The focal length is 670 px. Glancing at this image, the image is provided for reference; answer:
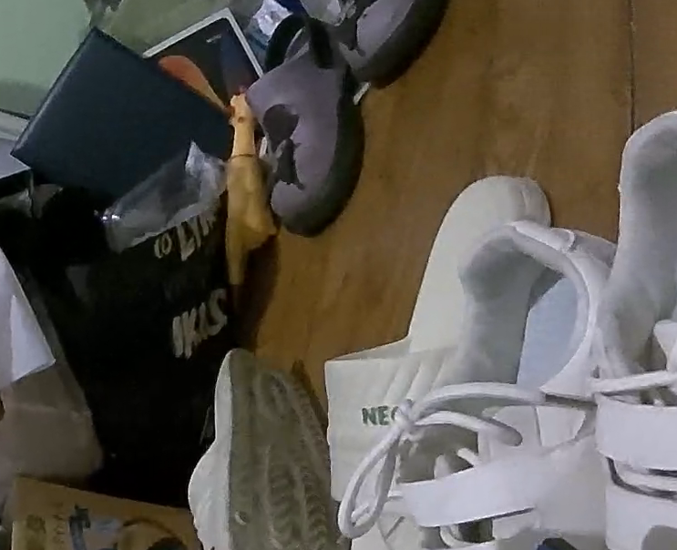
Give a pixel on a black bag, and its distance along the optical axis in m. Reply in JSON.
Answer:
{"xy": [166, 305], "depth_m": 0.634}

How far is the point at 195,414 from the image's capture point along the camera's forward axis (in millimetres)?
674

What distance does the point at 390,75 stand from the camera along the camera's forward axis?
0.658 metres

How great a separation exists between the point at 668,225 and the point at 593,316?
0.169 ft

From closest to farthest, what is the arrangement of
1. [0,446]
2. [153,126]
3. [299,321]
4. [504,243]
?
[504,243] → [0,446] → [299,321] → [153,126]

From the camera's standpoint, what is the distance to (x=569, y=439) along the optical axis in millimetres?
230

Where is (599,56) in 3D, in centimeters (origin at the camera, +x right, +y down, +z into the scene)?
(16.2, -14.5, 39.6)

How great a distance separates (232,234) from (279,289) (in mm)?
87

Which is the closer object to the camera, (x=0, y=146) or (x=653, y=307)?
(x=653, y=307)

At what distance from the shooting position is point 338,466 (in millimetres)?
365

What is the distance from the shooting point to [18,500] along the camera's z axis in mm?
526

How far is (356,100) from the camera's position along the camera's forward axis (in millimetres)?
688

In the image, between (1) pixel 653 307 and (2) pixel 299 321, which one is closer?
(1) pixel 653 307

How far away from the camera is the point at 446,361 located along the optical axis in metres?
0.325

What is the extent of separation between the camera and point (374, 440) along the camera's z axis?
334 mm

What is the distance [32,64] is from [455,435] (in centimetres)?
96.0

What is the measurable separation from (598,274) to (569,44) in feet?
0.787

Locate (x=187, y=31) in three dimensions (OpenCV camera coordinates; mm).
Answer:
(-183, -302, 779)
